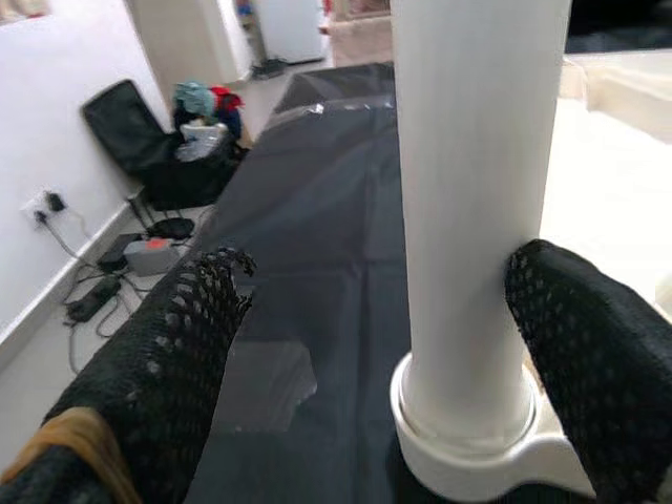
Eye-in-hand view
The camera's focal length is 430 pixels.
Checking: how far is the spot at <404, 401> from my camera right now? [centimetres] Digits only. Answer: 15.4
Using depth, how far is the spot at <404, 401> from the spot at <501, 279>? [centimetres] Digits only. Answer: 7.5
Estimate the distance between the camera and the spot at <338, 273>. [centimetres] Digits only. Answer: 28.2
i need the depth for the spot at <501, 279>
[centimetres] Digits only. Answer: 9.9
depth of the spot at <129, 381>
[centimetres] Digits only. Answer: 5.8
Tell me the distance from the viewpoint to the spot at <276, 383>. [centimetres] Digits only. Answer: 21.9
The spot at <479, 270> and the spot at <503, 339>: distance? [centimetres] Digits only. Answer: 2.6
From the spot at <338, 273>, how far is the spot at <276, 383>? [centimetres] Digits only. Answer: 8.9
